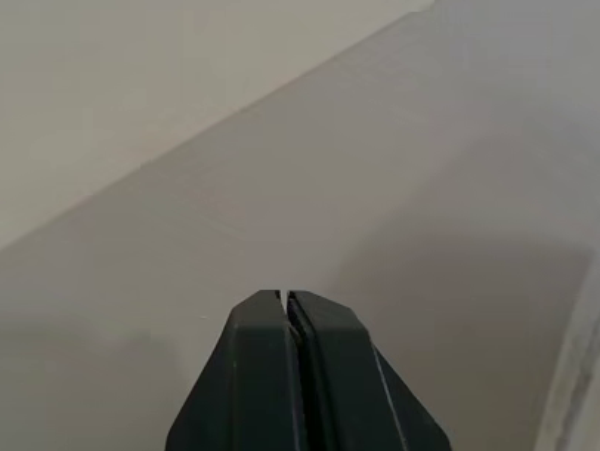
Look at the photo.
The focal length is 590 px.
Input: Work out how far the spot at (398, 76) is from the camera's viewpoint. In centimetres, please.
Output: 32.1 centimetres
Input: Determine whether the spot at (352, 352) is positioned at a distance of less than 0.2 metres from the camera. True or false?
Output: True
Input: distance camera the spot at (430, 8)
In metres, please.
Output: 0.407 metres
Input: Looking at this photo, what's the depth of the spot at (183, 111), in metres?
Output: 0.253 metres
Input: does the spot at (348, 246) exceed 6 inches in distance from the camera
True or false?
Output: True
